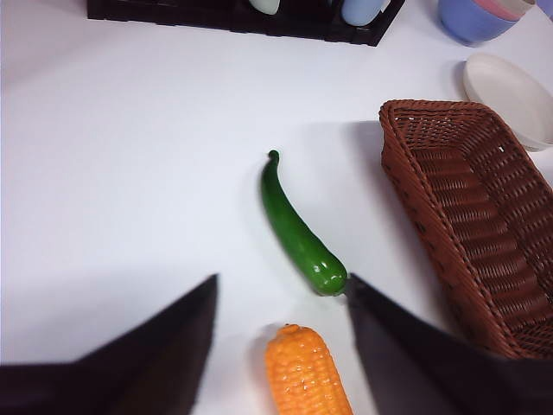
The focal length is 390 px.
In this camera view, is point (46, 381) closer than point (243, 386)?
Yes

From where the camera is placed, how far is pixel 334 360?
328mm

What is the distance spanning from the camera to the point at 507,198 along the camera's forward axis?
442 mm

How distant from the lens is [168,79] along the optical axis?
1.407ft

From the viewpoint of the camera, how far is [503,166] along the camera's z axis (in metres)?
0.447

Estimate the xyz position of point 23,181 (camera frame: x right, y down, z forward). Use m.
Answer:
(-0.207, -0.021, 0.316)

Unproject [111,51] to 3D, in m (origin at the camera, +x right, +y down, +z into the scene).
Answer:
(-0.183, -0.168, 0.422)

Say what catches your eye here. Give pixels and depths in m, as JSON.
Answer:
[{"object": "corn", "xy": [304, 371], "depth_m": 0.257}, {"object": "curved green cucumber", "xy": [295, 230], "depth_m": 0.347}]

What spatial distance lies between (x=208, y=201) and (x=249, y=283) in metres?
0.086

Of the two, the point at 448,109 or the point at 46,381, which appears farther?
the point at 448,109

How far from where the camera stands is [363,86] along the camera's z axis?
54.9cm

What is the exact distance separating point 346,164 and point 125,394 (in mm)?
405

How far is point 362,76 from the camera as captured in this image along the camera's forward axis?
56.1 centimetres

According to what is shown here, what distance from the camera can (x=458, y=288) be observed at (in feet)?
1.120

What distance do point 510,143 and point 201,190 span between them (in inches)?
13.40

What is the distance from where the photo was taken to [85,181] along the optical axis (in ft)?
1.095

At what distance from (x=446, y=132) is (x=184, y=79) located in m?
0.311

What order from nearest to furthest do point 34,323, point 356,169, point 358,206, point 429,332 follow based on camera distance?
point 429,332
point 34,323
point 358,206
point 356,169
